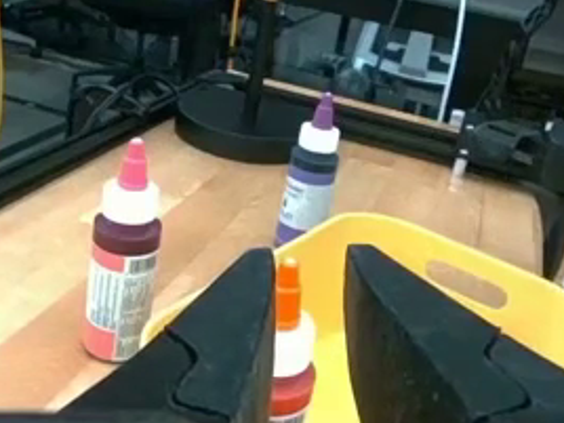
How much distance separates the camera from the surface at (x=417, y=419)?
7.5 centimeters.
Need depth of the surface at (x=87, y=165) from the camera.
59.0 centimeters.
Camera distance of the surface at (x=268, y=310)?
8.3 centimeters.
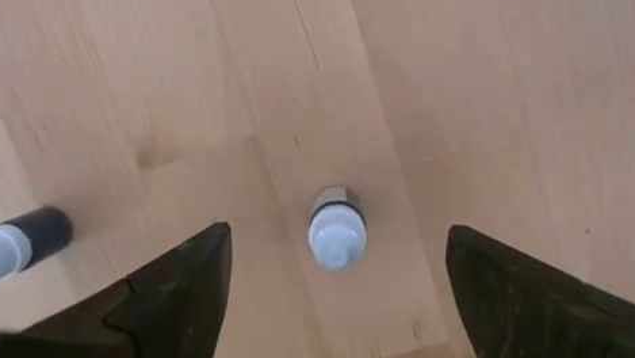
How much distance separates the camera from the surface at (x=626, y=297)?
16.7 centimeters.
Need depth of the surface at (x=159, y=252) from the camera.
17.5 centimeters.
Camera distance of the surface at (x=317, y=48)?
15.7 centimeters.
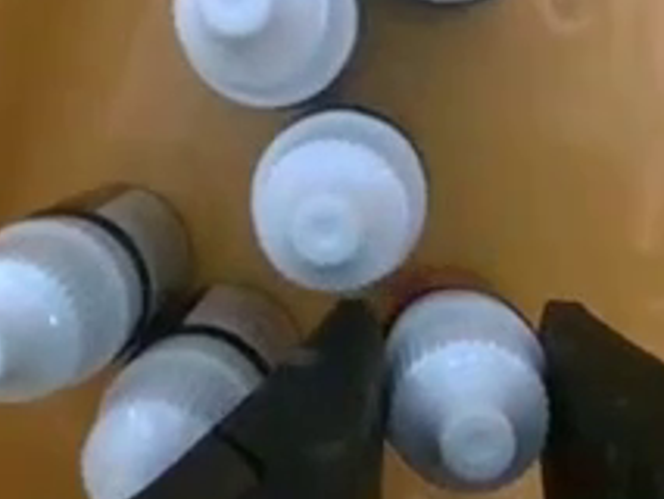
How much distance separates the camera from the surface at (x=353, y=304)?
10.8 centimeters.
Need depth of the surface at (x=512, y=263) from the camera.
13.4 centimeters.
Camera distance of the surface at (x=481, y=444)?
9.0 centimeters.
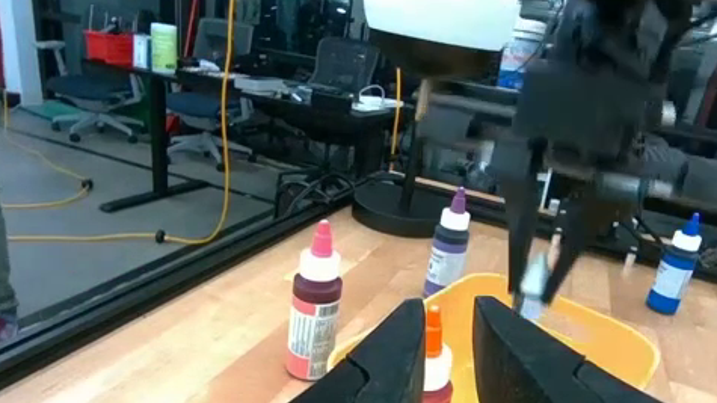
How much distance separates the camera from the surface at (x=144, y=264)?
235.8 centimeters.
Need depth of the surface at (x=53, y=269) from the camera.
222.3 centimeters.
Camera distance of the surface at (x=138, y=168)?
367.7 centimeters.
